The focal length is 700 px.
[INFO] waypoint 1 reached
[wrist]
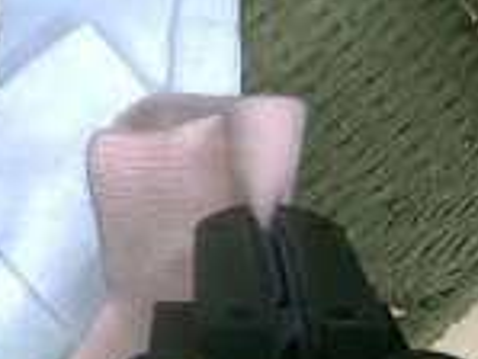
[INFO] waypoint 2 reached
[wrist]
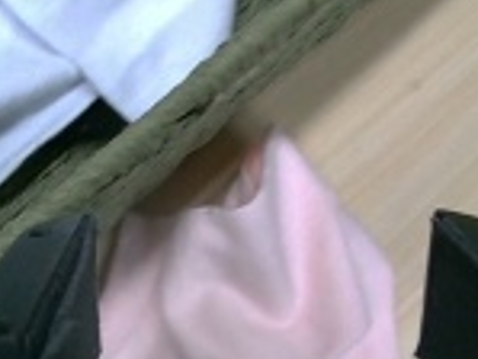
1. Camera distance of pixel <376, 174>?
That's 30.5 cm.
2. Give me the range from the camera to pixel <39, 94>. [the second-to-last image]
Around 25.1 cm.
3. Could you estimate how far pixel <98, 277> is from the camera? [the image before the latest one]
Around 25.8 cm.
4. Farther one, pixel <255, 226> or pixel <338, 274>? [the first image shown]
I'd go with pixel <255, 226>.
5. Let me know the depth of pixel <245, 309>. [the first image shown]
Looks like 8.2 cm.
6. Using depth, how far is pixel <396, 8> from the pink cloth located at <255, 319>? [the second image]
approx 15.8 cm
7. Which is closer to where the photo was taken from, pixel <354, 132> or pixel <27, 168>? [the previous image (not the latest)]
Pixel <27, 168> is closer to the camera.
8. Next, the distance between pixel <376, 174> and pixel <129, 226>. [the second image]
It's about 10.9 cm.
